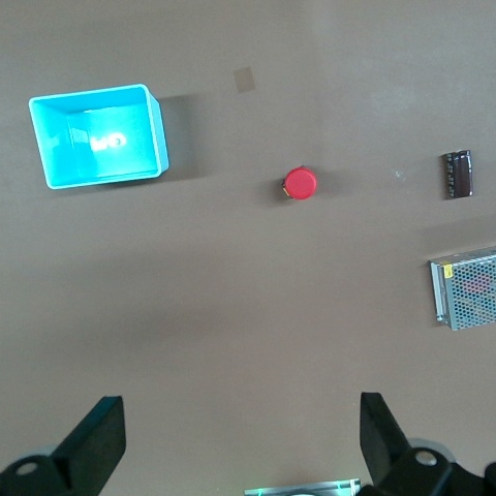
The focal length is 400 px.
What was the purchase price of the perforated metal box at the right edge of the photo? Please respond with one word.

Unknown

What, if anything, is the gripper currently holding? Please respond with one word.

Nothing

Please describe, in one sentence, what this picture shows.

The picture shows a plain greyish-brown surface viewed from above, with a bright blue open container, a small round red-topped object, a dark cylindrical component, a perforated metal box and another partly visible metallic object, while two black gripper fingers appear at the bottom.

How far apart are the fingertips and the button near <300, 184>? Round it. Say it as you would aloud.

Fourteen inches.

